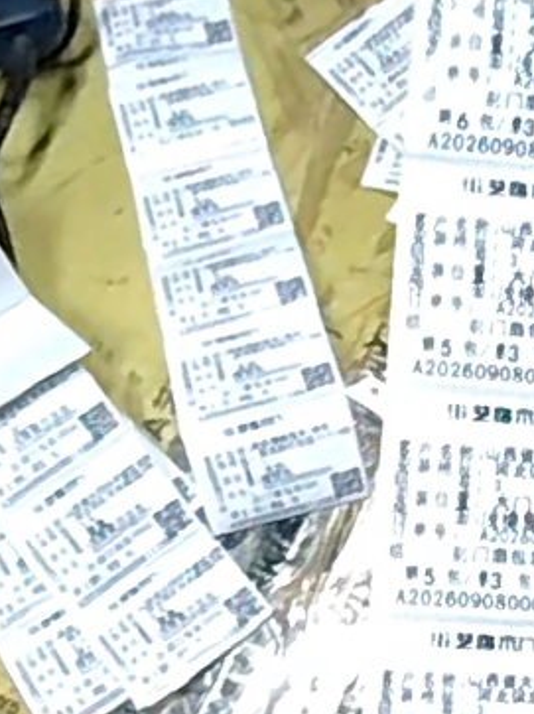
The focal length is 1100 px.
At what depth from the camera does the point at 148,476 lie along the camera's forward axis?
58.0 centimetres

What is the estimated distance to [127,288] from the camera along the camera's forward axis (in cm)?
64.4

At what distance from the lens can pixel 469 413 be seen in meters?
0.298

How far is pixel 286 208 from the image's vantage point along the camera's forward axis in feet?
2.108

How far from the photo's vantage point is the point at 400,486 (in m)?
0.295

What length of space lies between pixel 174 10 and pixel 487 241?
0.473m

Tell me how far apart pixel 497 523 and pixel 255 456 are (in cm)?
27.2

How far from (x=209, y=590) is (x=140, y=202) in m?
0.238

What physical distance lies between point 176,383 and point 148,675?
0.151 m

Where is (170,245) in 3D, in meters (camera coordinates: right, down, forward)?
(-0.054, -0.062, 0.649)

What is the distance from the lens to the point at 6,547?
577 millimetres

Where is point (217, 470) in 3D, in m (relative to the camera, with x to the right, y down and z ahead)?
(-0.025, 0.058, 0.560)

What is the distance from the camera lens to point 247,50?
2.314 feet

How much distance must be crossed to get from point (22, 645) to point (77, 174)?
0.280 metres

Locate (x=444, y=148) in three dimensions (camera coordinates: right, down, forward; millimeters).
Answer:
(49, -57, 308)

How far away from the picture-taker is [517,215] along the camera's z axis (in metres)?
0.306

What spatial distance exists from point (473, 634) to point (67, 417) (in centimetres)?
33.0

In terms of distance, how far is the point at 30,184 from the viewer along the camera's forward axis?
684mm
